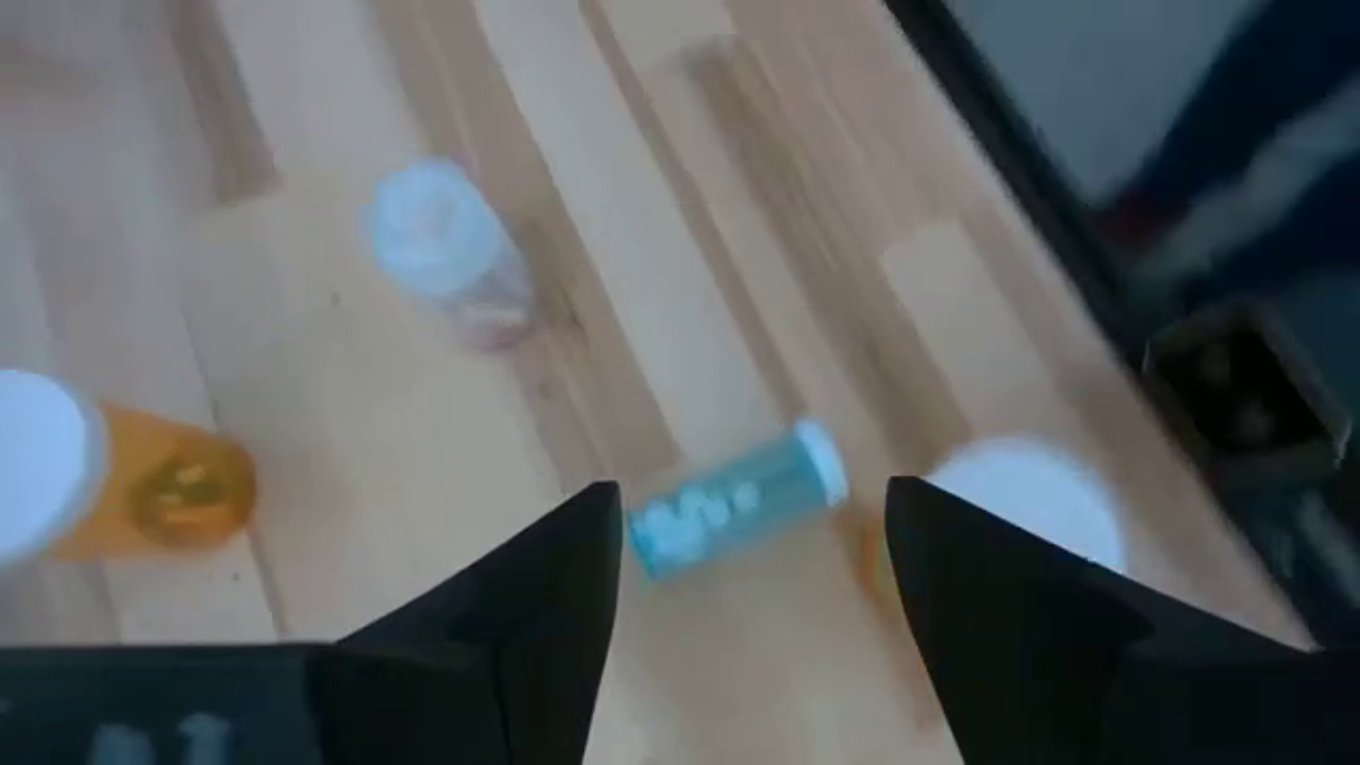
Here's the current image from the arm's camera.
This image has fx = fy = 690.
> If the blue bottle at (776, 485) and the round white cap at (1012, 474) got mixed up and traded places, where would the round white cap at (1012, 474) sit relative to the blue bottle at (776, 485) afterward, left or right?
left
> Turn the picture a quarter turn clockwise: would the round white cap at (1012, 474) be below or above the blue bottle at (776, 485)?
below
